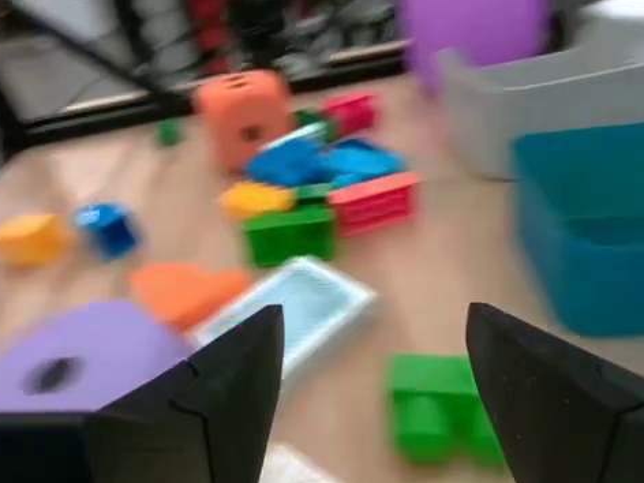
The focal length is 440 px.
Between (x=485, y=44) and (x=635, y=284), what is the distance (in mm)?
369

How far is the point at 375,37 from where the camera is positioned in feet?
7.038

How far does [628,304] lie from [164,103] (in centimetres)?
60.0

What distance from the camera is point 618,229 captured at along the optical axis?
29.6 cm

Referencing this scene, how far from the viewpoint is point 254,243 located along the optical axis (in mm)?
317

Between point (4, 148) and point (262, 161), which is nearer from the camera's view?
point (262, 161)

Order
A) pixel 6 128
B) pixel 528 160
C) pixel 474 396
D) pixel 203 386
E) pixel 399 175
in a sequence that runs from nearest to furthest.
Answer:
pixel 203 386 < pixel 474 396 < pixel 528 160 < pixel 399 175 < pixel 6 128

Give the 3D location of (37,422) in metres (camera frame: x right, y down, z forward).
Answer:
(-0.022, 0.014, 0.035)

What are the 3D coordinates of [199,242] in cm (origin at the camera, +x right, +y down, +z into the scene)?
(-10.1, 0.1, 36.9)

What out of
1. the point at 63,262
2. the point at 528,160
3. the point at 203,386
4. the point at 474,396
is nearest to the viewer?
the point at 203,386

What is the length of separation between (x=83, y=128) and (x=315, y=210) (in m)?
0.480

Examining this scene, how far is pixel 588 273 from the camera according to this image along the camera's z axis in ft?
0.664

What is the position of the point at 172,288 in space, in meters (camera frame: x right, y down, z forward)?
(-0.092, 0.029, 0.274)

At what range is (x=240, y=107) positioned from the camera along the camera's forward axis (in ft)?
1.375

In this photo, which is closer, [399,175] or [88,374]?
[88,374]

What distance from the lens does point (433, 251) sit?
31.1cm

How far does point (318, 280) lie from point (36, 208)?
36.4 cm

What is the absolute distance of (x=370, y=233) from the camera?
0.340m

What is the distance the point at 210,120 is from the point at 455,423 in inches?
13.80

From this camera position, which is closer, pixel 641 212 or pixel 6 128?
pixel 641 212

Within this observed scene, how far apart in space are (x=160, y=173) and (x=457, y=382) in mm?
406

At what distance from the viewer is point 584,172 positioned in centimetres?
29.4

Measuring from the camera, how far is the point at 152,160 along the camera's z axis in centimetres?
52.7
